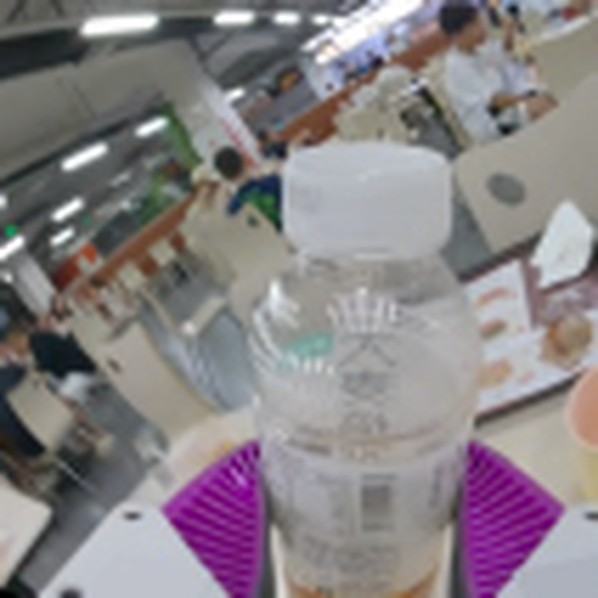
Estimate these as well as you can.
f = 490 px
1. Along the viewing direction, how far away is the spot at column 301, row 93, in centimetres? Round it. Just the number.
771
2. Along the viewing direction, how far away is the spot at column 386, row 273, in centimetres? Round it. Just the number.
10
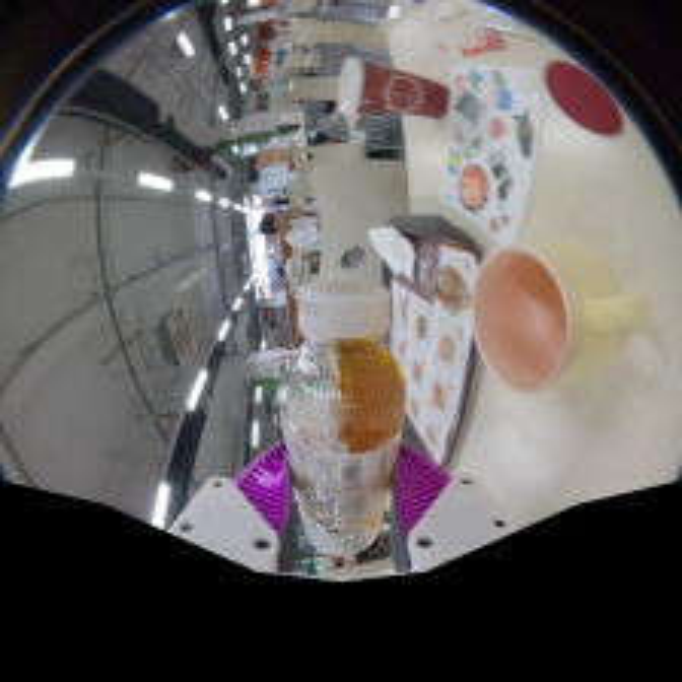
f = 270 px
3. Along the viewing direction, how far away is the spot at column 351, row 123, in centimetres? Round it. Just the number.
140
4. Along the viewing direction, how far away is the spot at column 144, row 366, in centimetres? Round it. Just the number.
372
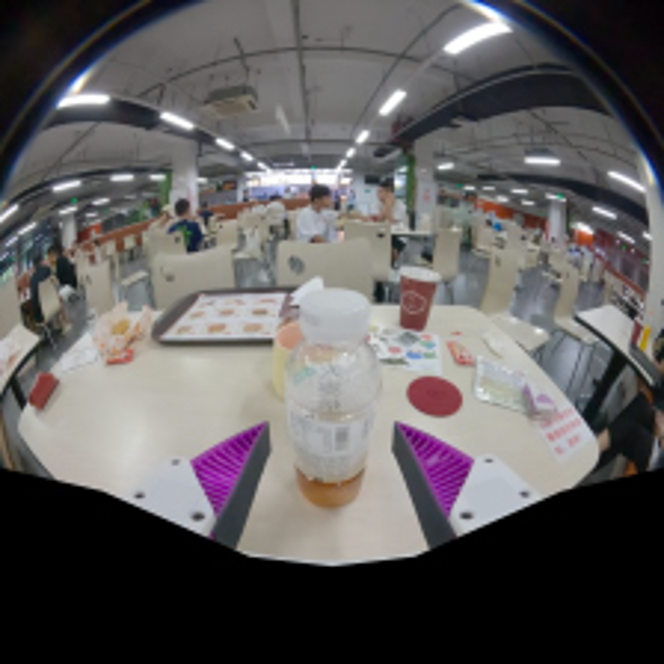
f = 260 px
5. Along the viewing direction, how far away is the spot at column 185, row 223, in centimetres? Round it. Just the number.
211
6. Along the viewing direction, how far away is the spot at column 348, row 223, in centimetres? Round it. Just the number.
179
